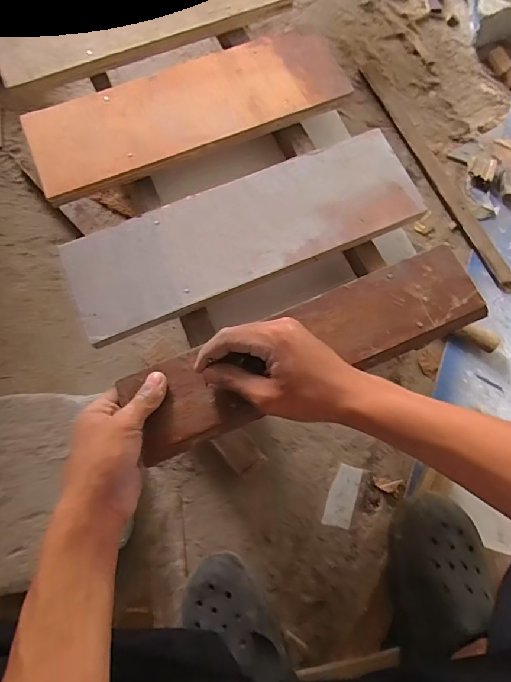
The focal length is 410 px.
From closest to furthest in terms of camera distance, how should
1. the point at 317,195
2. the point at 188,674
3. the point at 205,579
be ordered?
the point at 188,674, the point at 317,195, the point at 205,579

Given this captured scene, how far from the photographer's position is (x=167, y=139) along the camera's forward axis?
0.44 meters

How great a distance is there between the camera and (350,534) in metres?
0.60

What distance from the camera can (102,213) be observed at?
69.8cm

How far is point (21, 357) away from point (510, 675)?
693 mm

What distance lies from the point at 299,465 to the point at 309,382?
345mm

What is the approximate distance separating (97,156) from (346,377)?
0.35 meters

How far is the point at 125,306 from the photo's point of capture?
39.4cm

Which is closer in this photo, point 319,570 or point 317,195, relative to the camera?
point 317,195

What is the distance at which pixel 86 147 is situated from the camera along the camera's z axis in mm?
438

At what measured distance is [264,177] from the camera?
1.409 feet

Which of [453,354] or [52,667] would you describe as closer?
[52,667]

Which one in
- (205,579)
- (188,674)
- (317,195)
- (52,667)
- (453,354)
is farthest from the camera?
(453,354)

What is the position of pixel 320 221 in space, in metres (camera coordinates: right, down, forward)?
(0.065, -0.120, 0.414)

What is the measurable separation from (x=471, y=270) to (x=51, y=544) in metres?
0.70

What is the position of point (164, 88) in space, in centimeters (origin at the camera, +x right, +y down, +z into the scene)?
(-10.1, -28.0, 45.7)

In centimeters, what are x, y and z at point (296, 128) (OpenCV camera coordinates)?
(4.6, -24.0, 46.5)

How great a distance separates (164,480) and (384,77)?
0.81 m

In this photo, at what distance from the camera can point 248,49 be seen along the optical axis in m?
0.47

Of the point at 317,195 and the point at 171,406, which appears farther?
the point at 317,195

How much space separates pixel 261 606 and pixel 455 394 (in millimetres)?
414

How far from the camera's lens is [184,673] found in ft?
1.09

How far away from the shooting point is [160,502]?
594 mm
